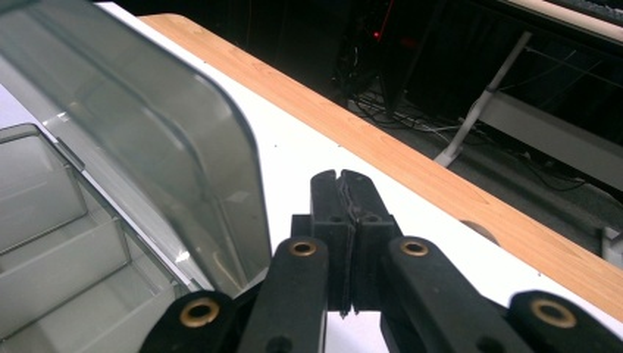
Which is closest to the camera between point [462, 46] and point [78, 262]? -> point [78, 262]
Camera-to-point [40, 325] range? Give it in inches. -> 6
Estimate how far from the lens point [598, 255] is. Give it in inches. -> 54
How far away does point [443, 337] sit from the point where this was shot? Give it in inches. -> 2
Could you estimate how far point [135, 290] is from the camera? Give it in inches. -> 7
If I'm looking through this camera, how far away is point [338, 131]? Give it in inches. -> 15
